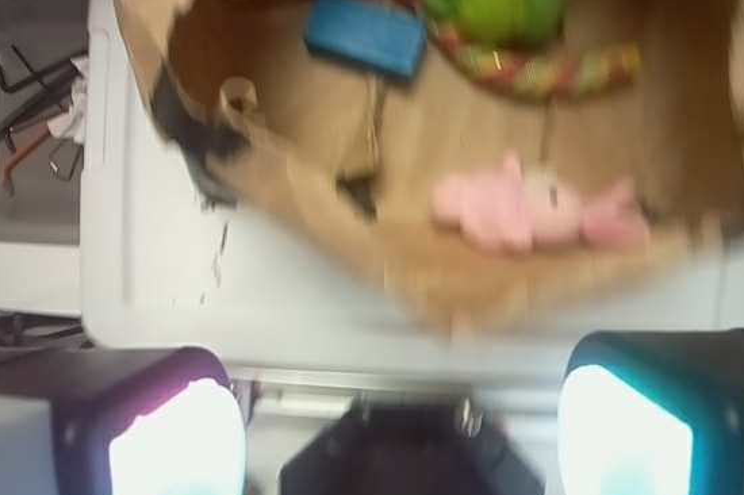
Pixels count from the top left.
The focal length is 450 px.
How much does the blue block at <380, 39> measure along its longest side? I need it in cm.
6.5 cm
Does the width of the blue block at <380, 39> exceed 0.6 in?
yes
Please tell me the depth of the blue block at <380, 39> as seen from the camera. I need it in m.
0.248 m
